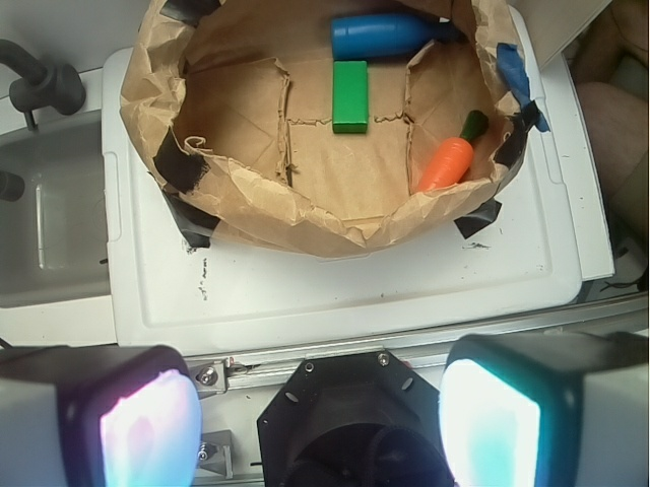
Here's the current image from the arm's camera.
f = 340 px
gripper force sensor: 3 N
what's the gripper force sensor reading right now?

the gripper force sensor reads 3 N.

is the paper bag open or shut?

the paper bag is open at the top.

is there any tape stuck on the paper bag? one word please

yes

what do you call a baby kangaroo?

a baby kangaroo is called a joey.

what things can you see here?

there's a paper bag with a blue bottle, a green block and a toy carrot in it, next to a grey sink with a dark faucet.

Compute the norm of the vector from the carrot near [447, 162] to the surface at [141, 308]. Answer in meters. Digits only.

0.287

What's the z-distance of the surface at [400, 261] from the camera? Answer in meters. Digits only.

0.295

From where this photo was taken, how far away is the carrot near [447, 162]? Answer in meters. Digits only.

0.269

